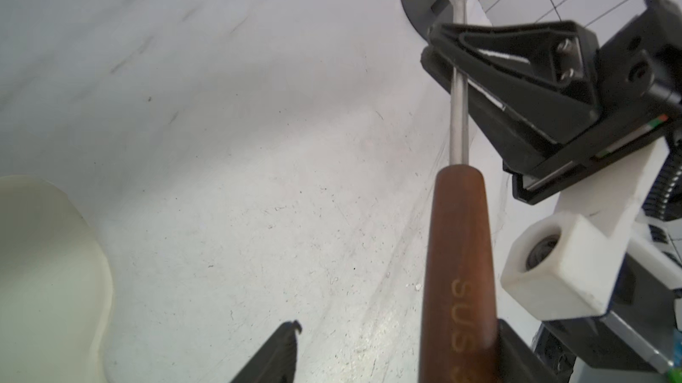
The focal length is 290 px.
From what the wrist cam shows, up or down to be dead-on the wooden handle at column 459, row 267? up
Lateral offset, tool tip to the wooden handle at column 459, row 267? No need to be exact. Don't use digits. right by two centimetres
